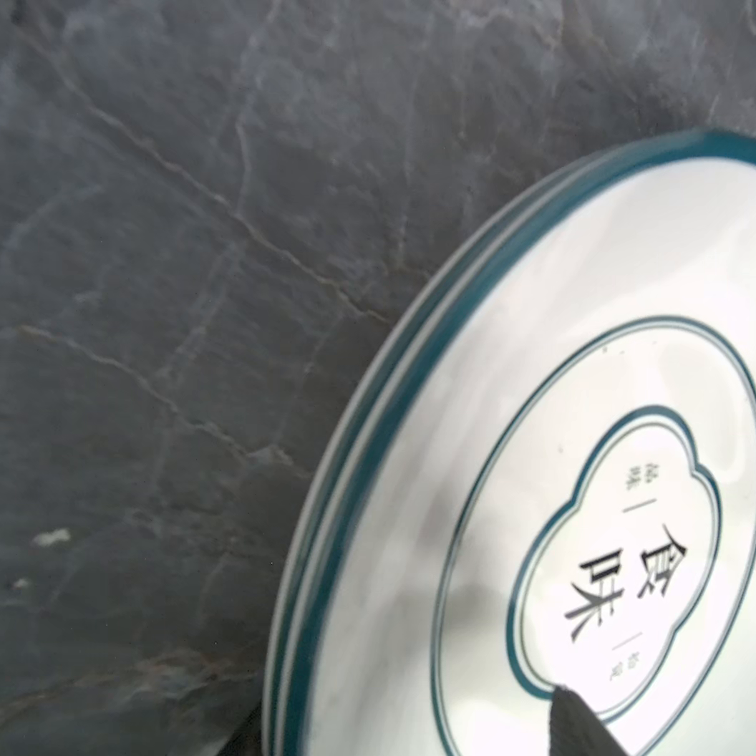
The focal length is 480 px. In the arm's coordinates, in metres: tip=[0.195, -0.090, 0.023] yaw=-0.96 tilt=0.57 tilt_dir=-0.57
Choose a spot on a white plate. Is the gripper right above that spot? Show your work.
White plate: at (588, 481)
Going straight down, the gripper lands at: (418, 710)
Gap right in the image ≈ 0.049 m
Gap up in the image ≈ 0.035 m
Image right, in the arm's axes = (cos(yaw), sin(yaw)) = (cos(-0.96), sin(-0.96)) = (0.574, -0.819)
Image up, in the arm's axes = (-sin(yaw), cos(yaw)) = (0.819, 0.574)
Move = gap right × image right + gap up × image up = 0.049 × (0.574, -0.819) + 0.035 × (0.819, 0.574) = (0.057, -0.020) m
Goal = tip + move = (0.195, -0.090) + (0.057, -0.020) = (0.252, -0.110) m
Distance to move = √(0.057² + (-0.020)²) = 0.060 m
Lined up (within 0.02 m)? 0.060 ≥ 0.02, so no
